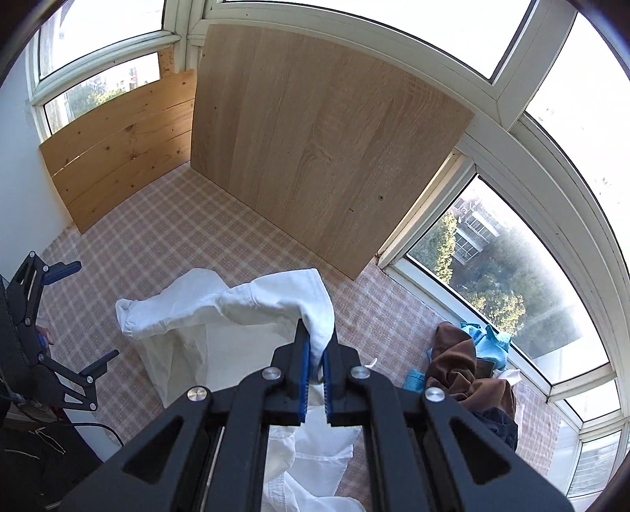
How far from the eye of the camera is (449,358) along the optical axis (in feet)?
1.301

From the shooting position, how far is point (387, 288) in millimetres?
543

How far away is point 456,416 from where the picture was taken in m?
0.053

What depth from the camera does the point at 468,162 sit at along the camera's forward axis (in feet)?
0.981

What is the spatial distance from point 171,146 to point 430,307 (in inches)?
31.97

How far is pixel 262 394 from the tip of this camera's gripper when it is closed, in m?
0.064

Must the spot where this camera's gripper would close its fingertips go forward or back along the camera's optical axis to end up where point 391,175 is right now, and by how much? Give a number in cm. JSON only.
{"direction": "forward", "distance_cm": 21.8}

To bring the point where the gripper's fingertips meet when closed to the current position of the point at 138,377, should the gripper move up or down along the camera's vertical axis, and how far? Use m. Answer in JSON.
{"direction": "down", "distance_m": 0.168}

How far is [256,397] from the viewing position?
66 mm

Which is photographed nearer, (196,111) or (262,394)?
(262,394)

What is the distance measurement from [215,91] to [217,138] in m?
0.116

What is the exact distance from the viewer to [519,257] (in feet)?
1.261

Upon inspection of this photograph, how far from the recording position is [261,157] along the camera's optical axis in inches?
17.75

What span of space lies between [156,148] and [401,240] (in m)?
0.659

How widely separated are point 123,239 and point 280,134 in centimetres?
42.3

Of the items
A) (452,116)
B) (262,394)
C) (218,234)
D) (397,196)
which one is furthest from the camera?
(218,234)

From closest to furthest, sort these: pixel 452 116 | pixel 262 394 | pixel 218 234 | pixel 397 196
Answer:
pixel 262 394
pixel 452 116
pixel 397 196
pixel 218 234

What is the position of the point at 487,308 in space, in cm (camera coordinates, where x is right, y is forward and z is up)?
(45.2, 51.6, -12.1)

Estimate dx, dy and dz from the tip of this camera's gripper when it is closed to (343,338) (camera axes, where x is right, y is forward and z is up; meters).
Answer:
(0.053, 0.326, -0.113)

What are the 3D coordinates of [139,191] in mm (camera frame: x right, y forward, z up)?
(-472, 504, 189)

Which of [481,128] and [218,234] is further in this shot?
[218,234]

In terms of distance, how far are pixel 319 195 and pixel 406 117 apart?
0.216 m

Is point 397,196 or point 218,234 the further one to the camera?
point 218,234

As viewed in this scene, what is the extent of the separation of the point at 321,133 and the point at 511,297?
0.569 metres

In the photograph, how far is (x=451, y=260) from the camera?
0.505 meters

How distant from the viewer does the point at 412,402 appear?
6.7 centimetres

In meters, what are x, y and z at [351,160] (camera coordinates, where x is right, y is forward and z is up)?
(0.058, 0.364, 0.164)
